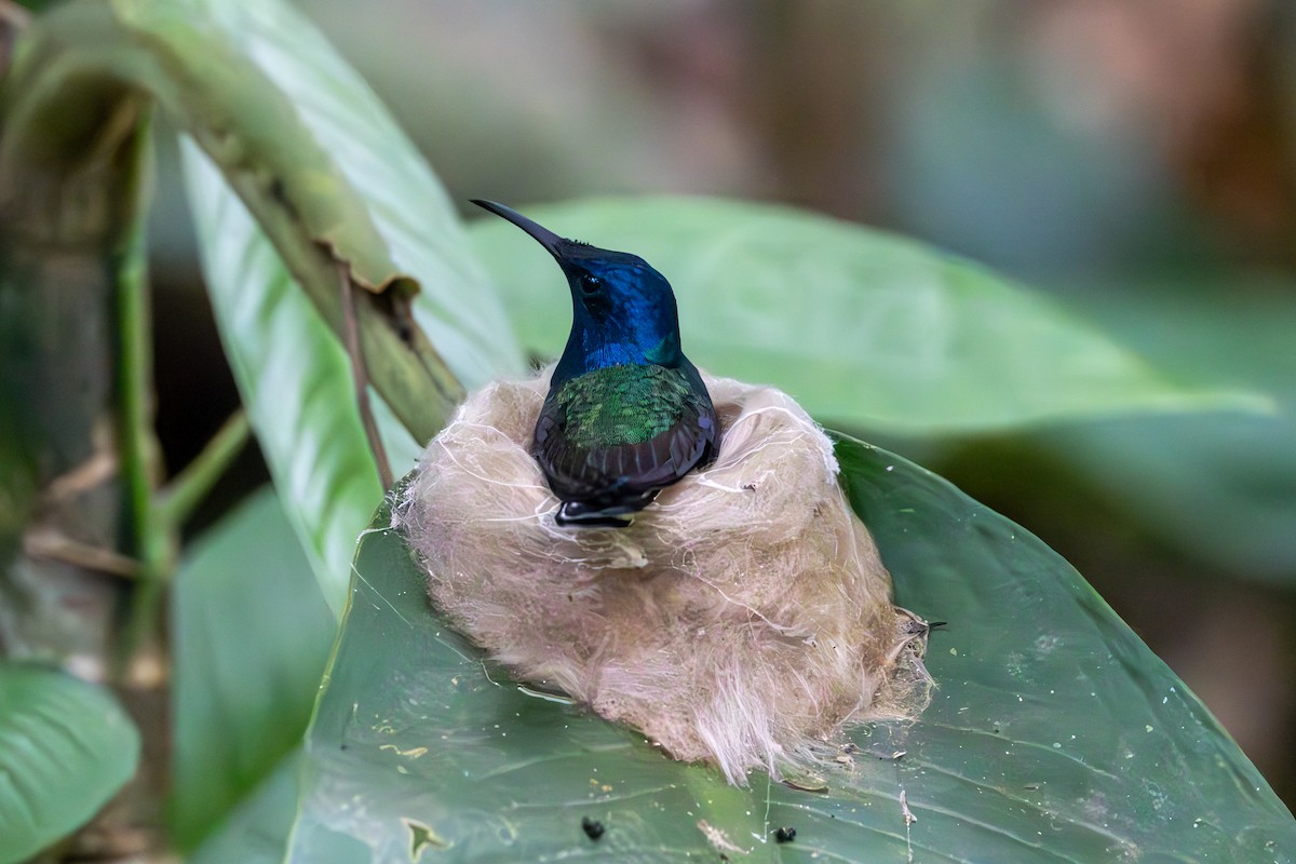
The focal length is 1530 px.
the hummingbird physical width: 2.5 centimetres
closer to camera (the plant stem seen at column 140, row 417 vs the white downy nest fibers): The white downy nest fibers
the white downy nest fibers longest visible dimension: 8.0 centimetres
